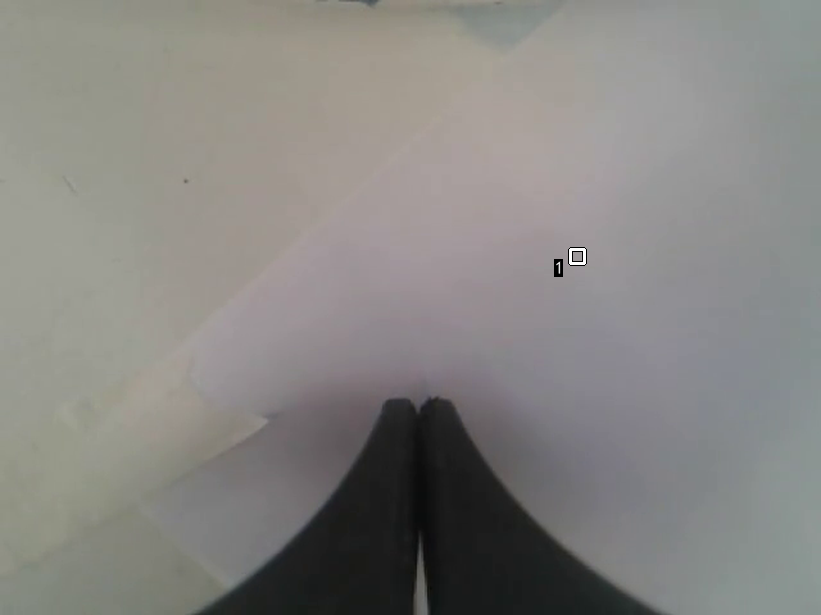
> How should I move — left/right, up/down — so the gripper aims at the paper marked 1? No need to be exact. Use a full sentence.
The move is 4 cm to the right and 2 cm up.
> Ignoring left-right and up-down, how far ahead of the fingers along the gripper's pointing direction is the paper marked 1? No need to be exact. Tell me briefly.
I'd say 5 cm.
